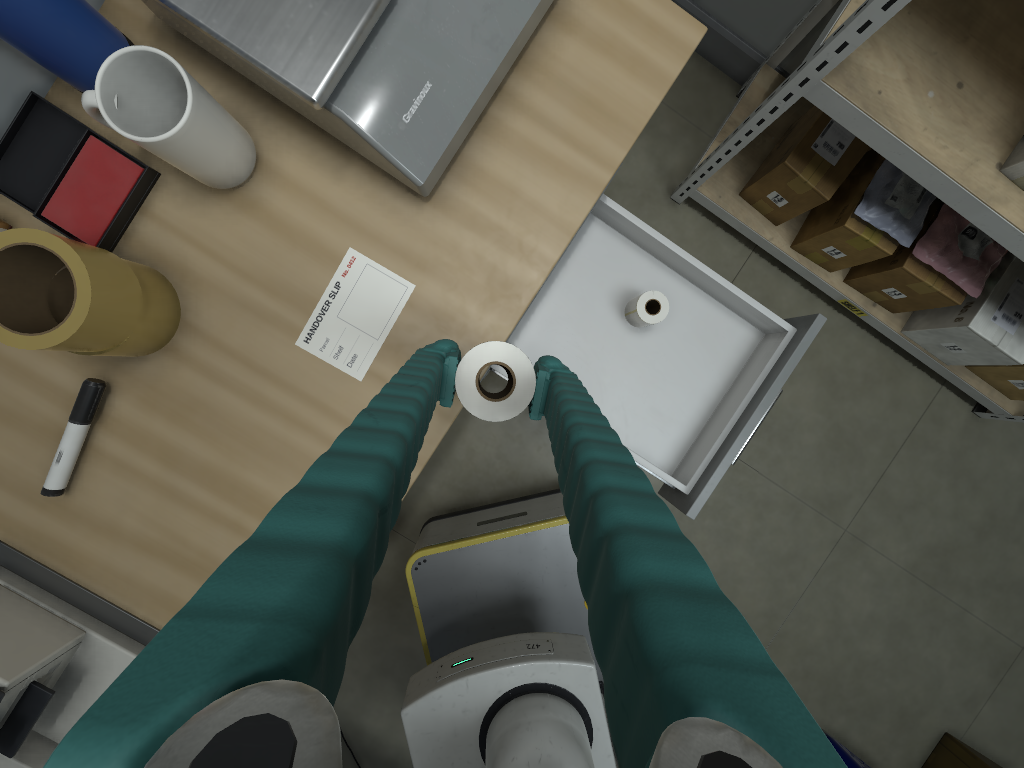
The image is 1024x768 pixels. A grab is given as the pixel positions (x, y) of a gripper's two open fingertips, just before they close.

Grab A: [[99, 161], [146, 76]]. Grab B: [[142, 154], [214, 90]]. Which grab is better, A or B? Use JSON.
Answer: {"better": "B", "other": "finger_hits_object"}

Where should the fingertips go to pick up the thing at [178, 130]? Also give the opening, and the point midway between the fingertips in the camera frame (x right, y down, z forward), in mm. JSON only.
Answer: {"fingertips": [[144, 155], [202, 78]], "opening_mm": 90, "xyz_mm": [-315, -248, 352]}

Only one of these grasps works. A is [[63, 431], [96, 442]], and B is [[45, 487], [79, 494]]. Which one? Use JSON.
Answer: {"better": "A", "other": "off_balance"}

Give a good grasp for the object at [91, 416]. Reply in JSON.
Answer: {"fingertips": [[67, 404], [112, 423]]}

